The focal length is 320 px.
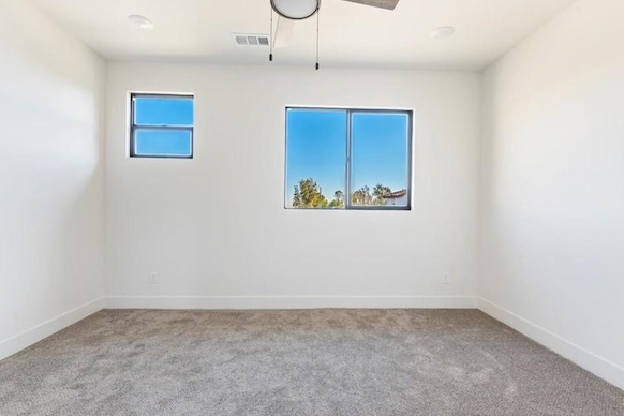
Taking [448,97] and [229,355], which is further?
[448,97]

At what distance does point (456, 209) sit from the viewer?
380 cm

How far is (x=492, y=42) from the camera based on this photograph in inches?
123

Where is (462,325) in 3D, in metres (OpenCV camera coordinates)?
(1.51, 1.18, 3.23)

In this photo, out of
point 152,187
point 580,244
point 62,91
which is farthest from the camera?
point 152,187

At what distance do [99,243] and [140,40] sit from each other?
2.18 m

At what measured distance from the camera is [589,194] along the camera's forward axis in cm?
239

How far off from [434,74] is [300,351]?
10.9 feet

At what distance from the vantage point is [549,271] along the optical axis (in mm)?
2747

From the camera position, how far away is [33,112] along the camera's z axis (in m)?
2.65

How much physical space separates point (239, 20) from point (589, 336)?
3.72m

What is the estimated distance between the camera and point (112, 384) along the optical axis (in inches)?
81.7

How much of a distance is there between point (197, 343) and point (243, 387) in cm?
85

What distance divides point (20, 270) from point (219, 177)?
189 centimetres

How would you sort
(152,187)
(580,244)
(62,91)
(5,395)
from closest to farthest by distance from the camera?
(5,395) < (580,244) < (62,91) < (152,187)

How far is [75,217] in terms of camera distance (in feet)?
10.4

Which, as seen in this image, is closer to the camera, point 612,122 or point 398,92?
point 612,122

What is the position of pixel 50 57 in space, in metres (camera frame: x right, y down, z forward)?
(-2.32, -1.33, 2.83)

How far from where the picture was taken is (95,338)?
279cm

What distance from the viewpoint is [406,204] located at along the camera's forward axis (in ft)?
12.7

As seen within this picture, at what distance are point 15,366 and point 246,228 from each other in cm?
216

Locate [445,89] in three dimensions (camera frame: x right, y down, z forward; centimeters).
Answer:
(156, -139, 379)
